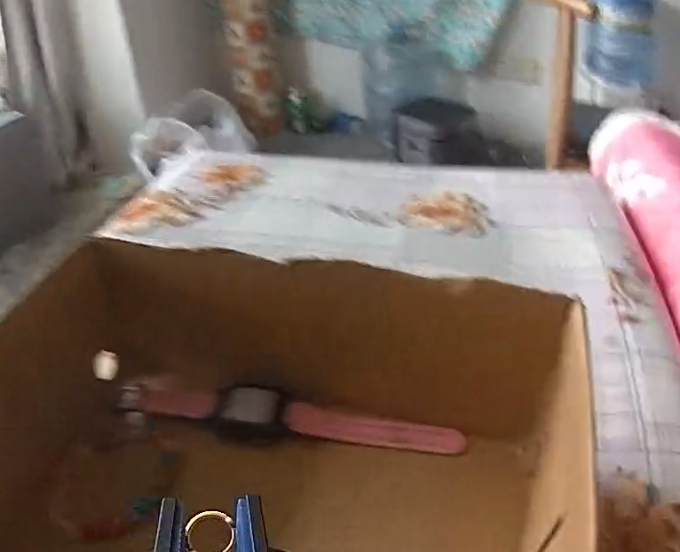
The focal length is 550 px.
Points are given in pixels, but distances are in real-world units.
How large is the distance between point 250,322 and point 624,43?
175.3 centimetres

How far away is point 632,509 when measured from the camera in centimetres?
26.7

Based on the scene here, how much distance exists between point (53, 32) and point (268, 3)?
778mm

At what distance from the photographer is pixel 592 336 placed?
0.400 meters

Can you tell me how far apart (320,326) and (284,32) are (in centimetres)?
200.3

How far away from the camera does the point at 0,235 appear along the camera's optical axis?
1480 millimetres

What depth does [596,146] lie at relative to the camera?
0.816 m

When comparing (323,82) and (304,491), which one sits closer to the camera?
(304,491)

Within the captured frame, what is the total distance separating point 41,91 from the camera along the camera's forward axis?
1.626m

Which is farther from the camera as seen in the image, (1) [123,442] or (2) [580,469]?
(1) [123,442]

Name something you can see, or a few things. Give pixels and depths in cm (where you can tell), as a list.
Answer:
- small gold ring (206, 535)
- open cardboard box (381, 325): 30.5 cm
- beaded bracelet (106, 502)
- pink-strapped watch (248, 414): 32.4 cm

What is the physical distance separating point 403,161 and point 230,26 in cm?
81.6

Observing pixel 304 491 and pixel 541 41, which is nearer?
pixel 304 491

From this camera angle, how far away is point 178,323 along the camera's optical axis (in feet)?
1.131

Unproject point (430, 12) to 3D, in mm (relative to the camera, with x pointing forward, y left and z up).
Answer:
(1856, -377, 982)

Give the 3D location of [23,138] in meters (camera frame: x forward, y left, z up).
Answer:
(1.467, 0.948, 0.478)

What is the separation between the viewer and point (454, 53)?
188.6 cm

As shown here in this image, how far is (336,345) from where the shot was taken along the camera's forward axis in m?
0.320
